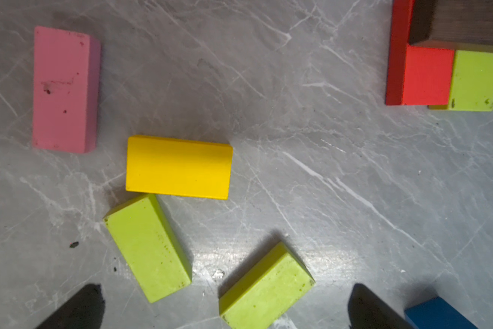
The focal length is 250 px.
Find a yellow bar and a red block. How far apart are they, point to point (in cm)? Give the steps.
Yellow bar: pixel (178, 167), depth ≈ 14.7 cm
Red block: pixel (427, 74), depth ≈ 14.8 cm
Difference in the image plane ≈ 15.5 cm
Depth difference = 14.8 − 14.7 = 0.1 cm
Distance = √(difference in the image plane² + depth difference²) = √(15.5² + 0.1²) = 15.5 cm
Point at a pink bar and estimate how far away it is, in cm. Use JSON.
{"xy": [65, 90], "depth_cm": 13.6}
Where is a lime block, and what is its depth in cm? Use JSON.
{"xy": [476, 81], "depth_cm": 15.0}
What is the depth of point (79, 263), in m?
0.17
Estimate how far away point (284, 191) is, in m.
0.17
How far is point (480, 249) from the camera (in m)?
0.19
